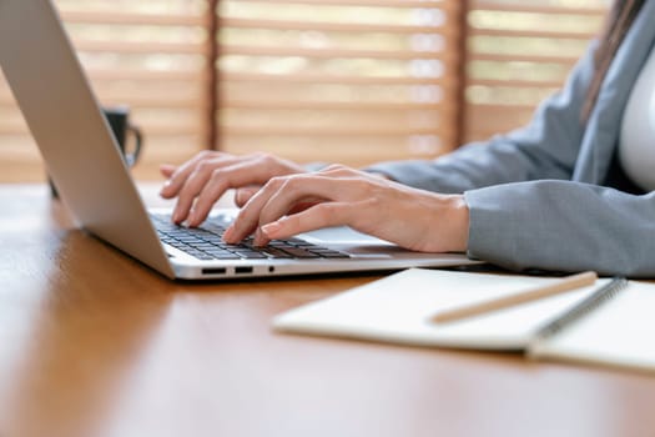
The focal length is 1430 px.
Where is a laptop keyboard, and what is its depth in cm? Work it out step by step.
Location: (246, 249)
Opposite edges: (159, 234), (348, 256)
Size in pixels = sqrt((348 - 159)^2 + (256 - 234)^2) = 190 px
True size: about 12.6 cm
Distance from the camera = focal length * true size / size in pixels = 1430 * 12.6 / 190 = 94.8 cm
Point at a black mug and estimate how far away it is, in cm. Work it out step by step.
Location: (121, 136)
Opposite edges: (58, 196), (131, 124)
Size in pixels = sqrt((131 - 58)^2 + (196 - 124)^2) = 103 px
True size: about 10.0 cm
Distance from the camera = focal length * true size / size in pixels = 1430 * 10.0 / 103 = 138.8 cm
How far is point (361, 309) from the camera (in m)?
0.771
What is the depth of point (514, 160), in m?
1.359
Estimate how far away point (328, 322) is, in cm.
74.4
